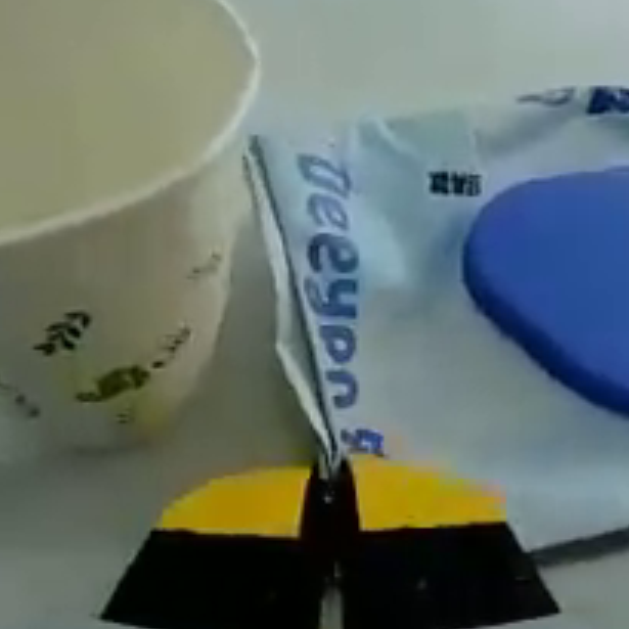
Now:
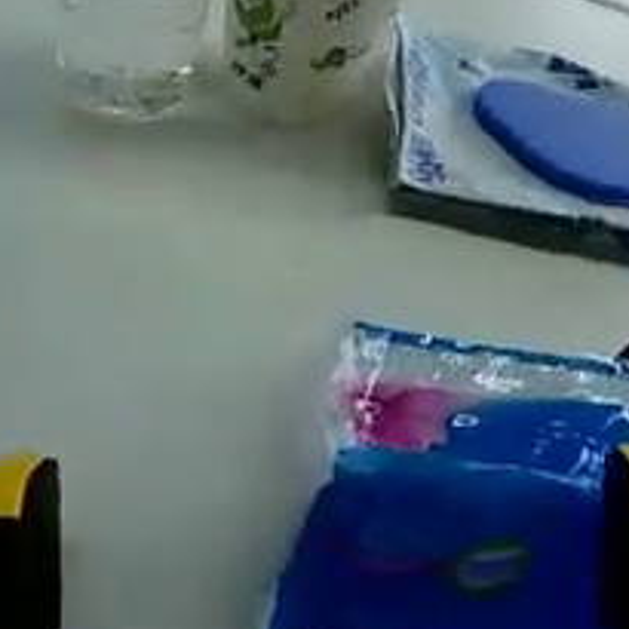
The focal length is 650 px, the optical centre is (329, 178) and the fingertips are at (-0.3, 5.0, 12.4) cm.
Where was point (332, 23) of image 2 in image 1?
[63, 355]
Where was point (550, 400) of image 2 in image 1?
out of view
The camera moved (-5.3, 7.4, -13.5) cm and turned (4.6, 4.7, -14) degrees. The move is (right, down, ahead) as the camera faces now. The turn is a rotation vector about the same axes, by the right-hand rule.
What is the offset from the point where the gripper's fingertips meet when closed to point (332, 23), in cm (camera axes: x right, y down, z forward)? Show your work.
Same point in image 1: (63, 355)
Lens distortion: large, but it has little effect on this depth
Corrected for the turn = (63, 355) rotated by (-4.6, -4.7, 14) degrees = (-52, 339)
Shift in x = -52 - 332 = -384 px
Pixels from centre = -52 - 329 = -381 px
Depth = (focal length × move right - pixels from centre × move ahead) / shift = (650 × (-5.3) - (-381) × (-13.5)) / (-384) = (-3445 - 5143.5) / (-384) = -8588.5 / (-384) = 22.4 cm
Right of the camera ≈ 0.1 cm
Down from the camera ≈ -5.5 cm
From the fingertips = (right, down, depth) - fingertips = (0.1, -5.5, 22.4) - (-0.3, 5.0, 12.4) = (0.4, -10.5, 10.0) cm
Is that point where the fingertips would close? no
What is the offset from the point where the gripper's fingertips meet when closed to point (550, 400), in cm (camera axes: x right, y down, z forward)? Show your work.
Same point in image 1: out of view, so can't triangulate
Depth by eye ≈ 15.0 cm
Right of the camera ≈ 5.6 cm
Down from the camera ≈ 5.6 cm
From the fingertips = (right, down, depth) - fingertips = (5.6, 5.6, 15.0) - (-0.3, 5.0, 12.4) = (5.9, 0.6, 2.6) cm
Is that point where the fingertips would close? no
